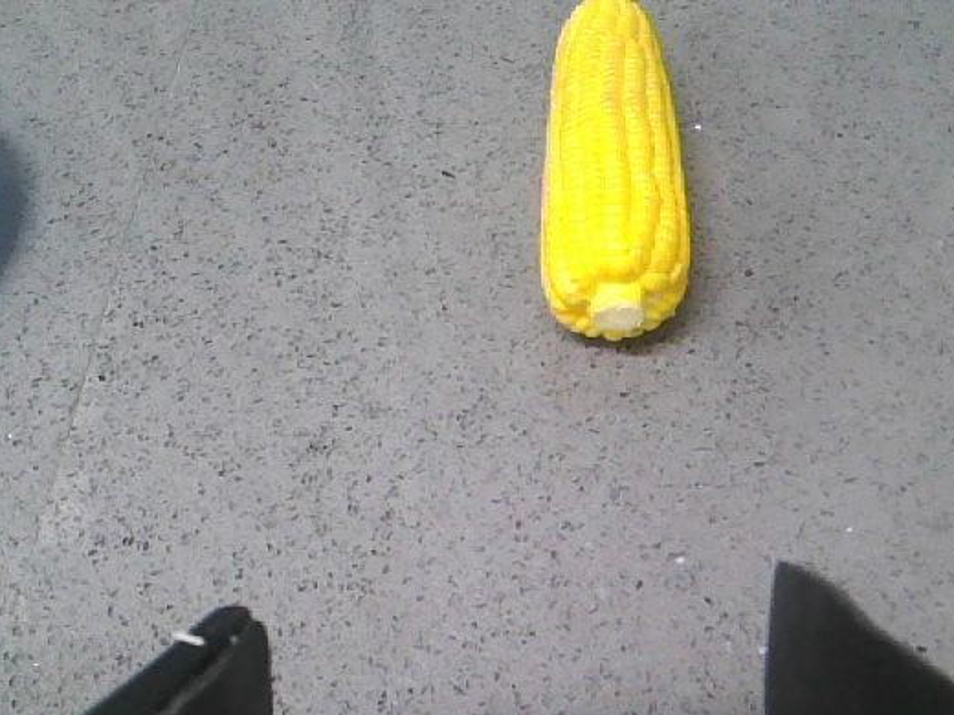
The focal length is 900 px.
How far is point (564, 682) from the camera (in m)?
0.256
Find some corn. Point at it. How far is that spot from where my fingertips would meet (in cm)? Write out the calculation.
Where the fingertips would meet: at (529, 666), depth ≈ 11.7 cm
Corn: at (615, 230), depth ≈ 28.8 cm
Ahead = object depth − fingertip depth = 28.8 − 11.7 = 17.1 cm
Right of the fingertips ≈ 3.2 cm
Down from the fingertips ≈ -9.2 cm
Total distance = √(ahead² + right² + down²) = √(17.1² + 3.2² + (-9.2)²) = 19.7 cm
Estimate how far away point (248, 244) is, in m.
0.348
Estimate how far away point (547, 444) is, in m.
0.298
